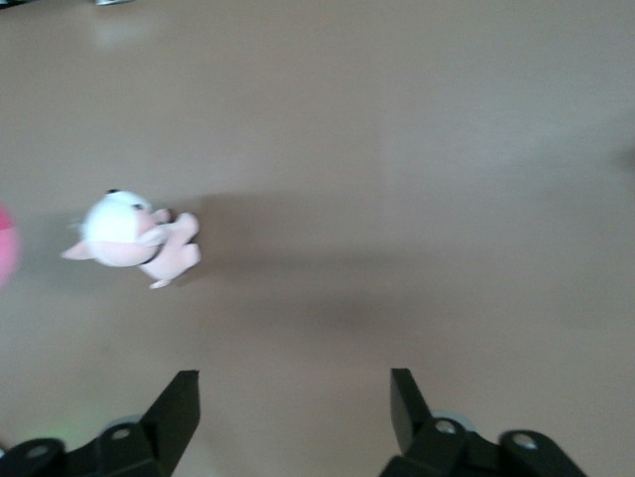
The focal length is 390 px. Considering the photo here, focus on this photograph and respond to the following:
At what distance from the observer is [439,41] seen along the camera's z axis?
1.746 feet

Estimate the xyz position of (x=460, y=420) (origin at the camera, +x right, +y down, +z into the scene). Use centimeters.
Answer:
(21.8, 27.9, 58.9)

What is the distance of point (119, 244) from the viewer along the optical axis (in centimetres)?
54.0

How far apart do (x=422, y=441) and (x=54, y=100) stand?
90.3 centimetres

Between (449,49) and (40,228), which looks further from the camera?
(40,228)

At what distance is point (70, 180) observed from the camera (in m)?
0.754

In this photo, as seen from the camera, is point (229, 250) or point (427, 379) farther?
point (229, 250)

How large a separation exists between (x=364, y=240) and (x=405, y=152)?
146 mm

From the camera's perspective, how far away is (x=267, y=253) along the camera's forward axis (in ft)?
2.132

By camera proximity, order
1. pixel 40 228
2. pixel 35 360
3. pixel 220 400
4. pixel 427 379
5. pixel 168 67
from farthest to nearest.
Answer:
pixel 35 360, pixel 40 228, pixel 220 400, pixel 168 67, pixel 427 379

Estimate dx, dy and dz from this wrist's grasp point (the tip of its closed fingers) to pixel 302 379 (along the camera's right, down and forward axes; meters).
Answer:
(-0.020, 0.180, 0.497)

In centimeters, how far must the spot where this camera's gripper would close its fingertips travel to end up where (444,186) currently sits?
45.6

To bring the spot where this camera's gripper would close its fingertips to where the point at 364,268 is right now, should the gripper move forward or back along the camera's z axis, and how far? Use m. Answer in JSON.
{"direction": "forward", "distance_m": 0.441}

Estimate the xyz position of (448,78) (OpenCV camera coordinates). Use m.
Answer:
(0.181, -0.227, 0.535)

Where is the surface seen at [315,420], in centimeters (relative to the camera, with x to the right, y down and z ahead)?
(-0.9, 31.4, 66.4)

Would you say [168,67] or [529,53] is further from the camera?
[168,67]

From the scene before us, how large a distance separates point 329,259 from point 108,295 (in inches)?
18.45

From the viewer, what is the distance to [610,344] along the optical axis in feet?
1.698

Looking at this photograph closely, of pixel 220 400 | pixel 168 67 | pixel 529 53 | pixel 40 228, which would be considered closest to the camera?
pixel 529 53

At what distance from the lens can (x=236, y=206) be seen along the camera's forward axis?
2.150 ft

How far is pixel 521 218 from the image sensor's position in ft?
1.741

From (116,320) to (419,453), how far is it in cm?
80.5

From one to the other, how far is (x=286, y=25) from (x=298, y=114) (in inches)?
5.41

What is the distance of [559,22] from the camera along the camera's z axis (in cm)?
48.9

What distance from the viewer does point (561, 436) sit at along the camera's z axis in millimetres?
550

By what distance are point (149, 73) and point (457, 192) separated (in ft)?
1.843

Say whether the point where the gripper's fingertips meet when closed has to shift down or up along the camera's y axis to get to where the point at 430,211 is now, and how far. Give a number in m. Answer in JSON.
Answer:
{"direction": "up", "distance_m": 0.102}
